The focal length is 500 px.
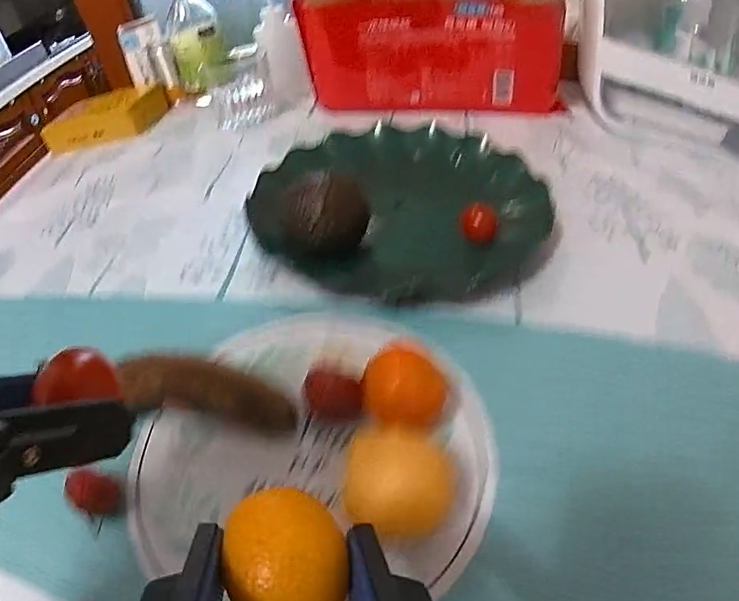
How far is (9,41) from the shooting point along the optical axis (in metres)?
1.374

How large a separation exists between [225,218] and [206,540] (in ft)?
1.181

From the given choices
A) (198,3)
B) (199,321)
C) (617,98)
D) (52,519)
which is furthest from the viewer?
(198,3)

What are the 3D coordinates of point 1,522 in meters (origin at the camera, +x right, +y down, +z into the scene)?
(-0.232, 0.131, 0.223)

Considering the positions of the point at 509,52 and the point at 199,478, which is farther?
the point at 509,52

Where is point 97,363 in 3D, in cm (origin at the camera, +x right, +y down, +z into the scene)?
(-8.6, 1.7, 13.9)

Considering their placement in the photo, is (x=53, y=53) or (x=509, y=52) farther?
(x=53, y=53)

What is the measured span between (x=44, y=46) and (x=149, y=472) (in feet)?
6.745

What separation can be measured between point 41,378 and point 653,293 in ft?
1.232

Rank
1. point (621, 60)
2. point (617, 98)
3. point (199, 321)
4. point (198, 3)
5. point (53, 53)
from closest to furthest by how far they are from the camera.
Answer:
point (199, 321)
point (621, 60)
point (617, 98)
point (198, 3)
point (53, 53)

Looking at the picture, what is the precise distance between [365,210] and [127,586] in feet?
0.912

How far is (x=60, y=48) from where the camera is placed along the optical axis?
5.067 ft

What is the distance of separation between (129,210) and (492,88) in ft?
1.361

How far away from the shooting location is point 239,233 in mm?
404

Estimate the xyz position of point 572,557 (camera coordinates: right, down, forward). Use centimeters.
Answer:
(10.5, 11.7, 20.3)

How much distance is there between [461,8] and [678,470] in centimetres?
45.2

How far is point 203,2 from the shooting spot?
58.1 centimetres

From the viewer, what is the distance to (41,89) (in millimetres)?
1373

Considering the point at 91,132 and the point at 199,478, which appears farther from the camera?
the point at 91,132

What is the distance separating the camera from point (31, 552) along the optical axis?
21.0 cm

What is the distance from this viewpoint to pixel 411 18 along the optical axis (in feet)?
1.505

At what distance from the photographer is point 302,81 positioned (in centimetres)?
62.1

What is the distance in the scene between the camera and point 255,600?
89 mm
